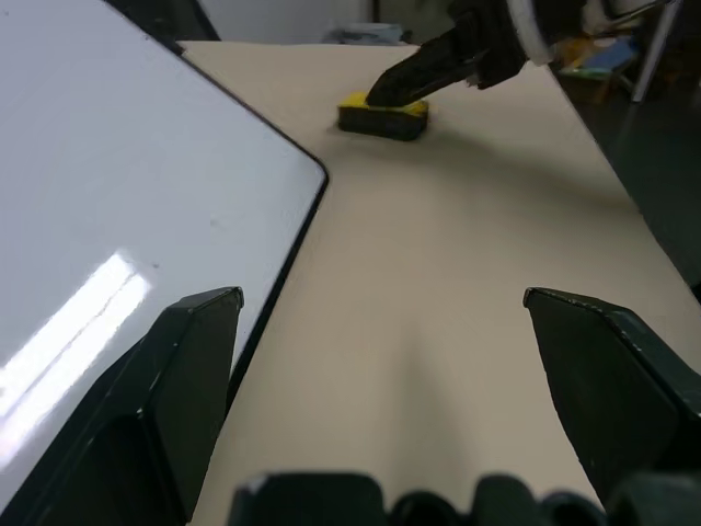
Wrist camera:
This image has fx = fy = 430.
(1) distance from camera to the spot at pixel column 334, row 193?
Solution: 10.6 inches.
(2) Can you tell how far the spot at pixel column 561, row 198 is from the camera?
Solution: 10.5 inches.
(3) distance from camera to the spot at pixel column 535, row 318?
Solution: 4.0 inches.
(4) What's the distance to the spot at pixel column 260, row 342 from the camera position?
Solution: 7.0 inches.
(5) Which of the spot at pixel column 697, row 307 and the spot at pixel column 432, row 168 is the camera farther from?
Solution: The spot at pixel column 432, row 168.
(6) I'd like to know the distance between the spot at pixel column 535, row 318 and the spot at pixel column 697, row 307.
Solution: 5.9 inches.
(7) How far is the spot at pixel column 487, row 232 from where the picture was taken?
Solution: 9.4 inches.
